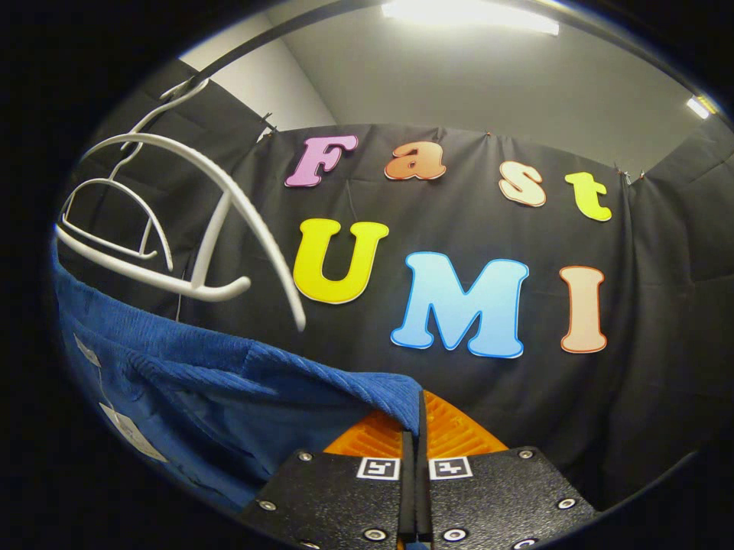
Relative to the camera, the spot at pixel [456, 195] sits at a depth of 69.5 centimeters.
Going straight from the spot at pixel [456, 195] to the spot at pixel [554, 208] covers 33.8 centimeters.
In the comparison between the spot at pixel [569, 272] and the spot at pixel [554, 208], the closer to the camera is the spot at pixel [569, 272].
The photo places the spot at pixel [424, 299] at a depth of 61.9 centimeters.
